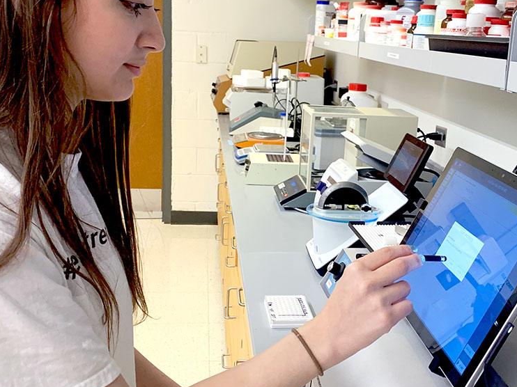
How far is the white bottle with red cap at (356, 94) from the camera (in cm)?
280.7
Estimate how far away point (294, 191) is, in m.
2.350
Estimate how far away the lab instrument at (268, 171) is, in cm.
270.7
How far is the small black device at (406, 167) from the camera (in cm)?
196.0
